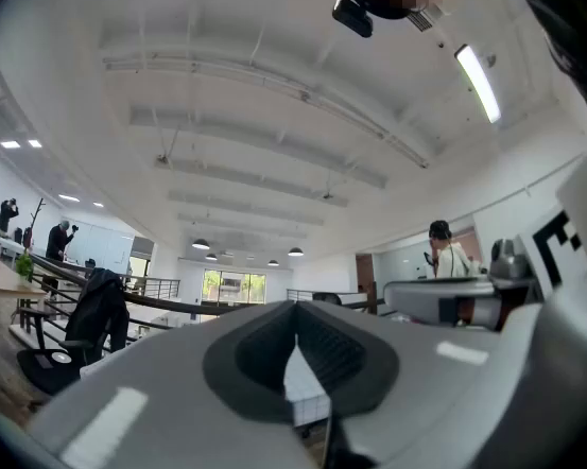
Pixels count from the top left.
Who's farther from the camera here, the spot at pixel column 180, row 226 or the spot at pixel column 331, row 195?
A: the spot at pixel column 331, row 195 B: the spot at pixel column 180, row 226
B

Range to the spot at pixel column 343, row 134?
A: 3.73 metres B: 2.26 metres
B

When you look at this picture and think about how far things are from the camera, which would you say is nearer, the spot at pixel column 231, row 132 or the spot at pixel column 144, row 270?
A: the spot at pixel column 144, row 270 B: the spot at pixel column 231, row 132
B

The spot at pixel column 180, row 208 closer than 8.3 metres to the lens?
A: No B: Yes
B

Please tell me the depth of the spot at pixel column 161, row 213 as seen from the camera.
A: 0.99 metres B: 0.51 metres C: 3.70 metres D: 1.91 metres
C

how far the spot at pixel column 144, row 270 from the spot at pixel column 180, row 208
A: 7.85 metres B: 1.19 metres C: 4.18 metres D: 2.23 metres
D

